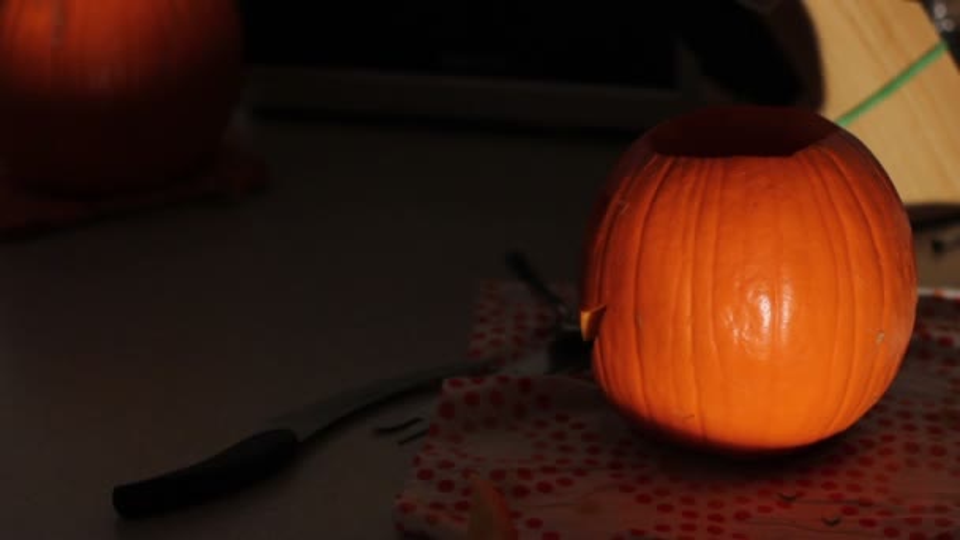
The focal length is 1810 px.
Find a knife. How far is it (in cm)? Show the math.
Position in the image: (311, 425)
Endpoints: (117, 506), (577, 335)
Apparent span = √((577 − 117)² + (506 − 335)²) = 491 px
True span ≈ 29.5 cm
Distance = focal length × true span / apparent span = 1810 × 29.5 / 491 = 108.7 cm
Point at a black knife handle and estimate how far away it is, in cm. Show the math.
Position in the image: (209, 476)
Endpoints: (117, 510), (297, 442)
Apparent span = √((297 − 117)² + (510 − 442)²) = 192 px
True span ≈ 11.3 cm
Distance = focal length × true span / apparent span = 1810 × 11.3 / 192 = 106.5 cm
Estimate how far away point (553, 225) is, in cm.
149.8
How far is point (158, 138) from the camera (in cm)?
150.7
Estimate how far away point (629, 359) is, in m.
1.068
